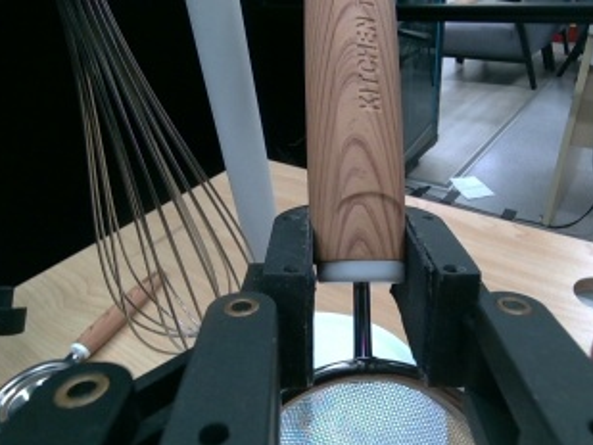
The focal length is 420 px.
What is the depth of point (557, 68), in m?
3.027
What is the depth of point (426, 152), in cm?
218.0
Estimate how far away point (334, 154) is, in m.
0.096
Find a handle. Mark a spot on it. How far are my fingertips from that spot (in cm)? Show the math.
Where the fingertips would meet: pixel (364, 254), depth ≈ 11.2 cm
Handle: pixel (350, 25), depth ≈ 9.6 cm
Ahead = object depth − fingertip depth = 9.6 − 11.2 = -1.6 cm
Right of the fingertips ≈ -0.4 cm
Down from the fingertips ≈ -5.4 cm
Total distance = √(ahead² + right² + down²) = √((-1.6)² + (-0.4)² + (-5.4)²) = 5.6 cm
